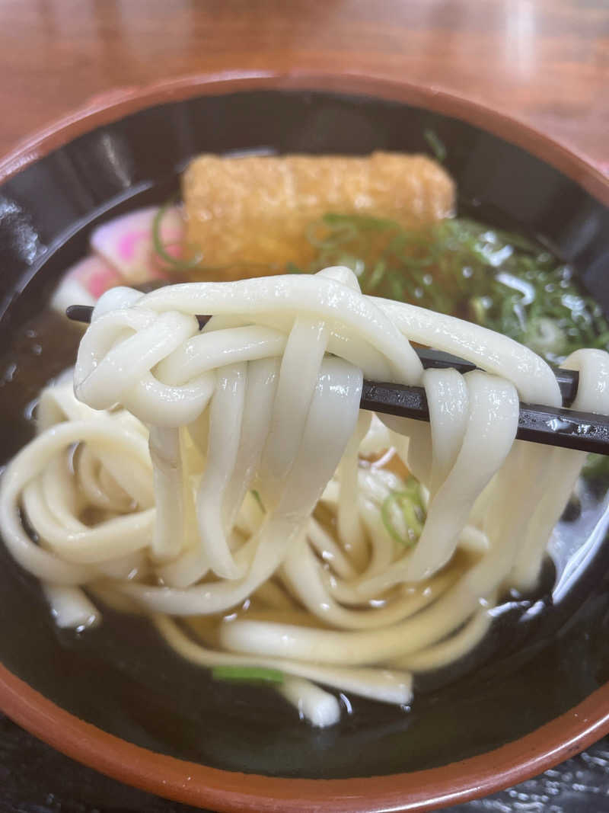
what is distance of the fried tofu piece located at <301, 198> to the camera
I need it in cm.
From the viewpoint of this photo, the fried tofu piece located at <301, 198> is 27.1cm away.

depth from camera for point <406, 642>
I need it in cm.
Measured from the camera, point <406, 642> is 21.8cm away.

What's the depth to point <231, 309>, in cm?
The distance between the lens and point <231, 309> is 17.5cm.

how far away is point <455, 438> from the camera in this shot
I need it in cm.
In camera coordinates, point <455, 438> has a depth of 18.0cm.

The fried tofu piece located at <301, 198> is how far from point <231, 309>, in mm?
The straight-line distance between point <231, 309> and the fried tofu piece located at <301, 198> is 106mm.

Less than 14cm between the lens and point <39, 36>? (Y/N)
N

